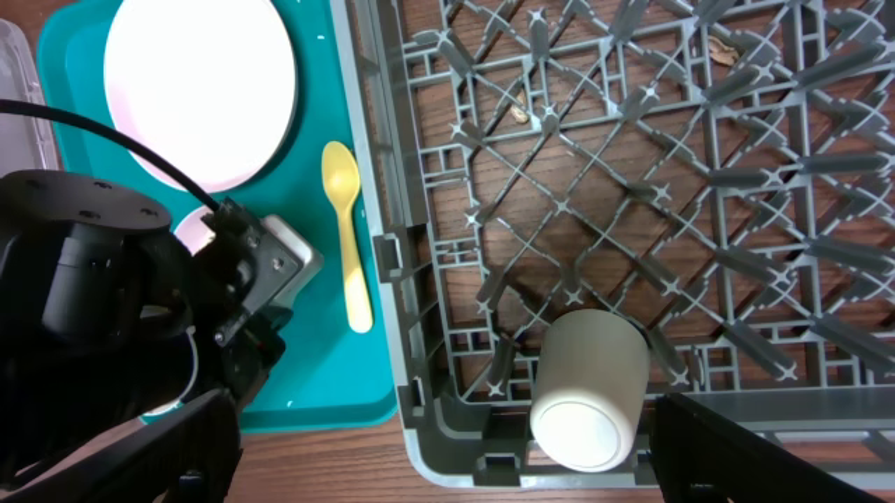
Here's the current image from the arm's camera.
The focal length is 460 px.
If this photo were rotated 180 degrees, would the grey rack at pixel column 800, row 291 end up right of centre?
=> no
If someone accidentally deleted half the image and the white cup survived, which half went, right or left?
=> left
Splitting the photo down the middle, which half would be wrong to throw away if the white cup is needed, right or left?
=> right
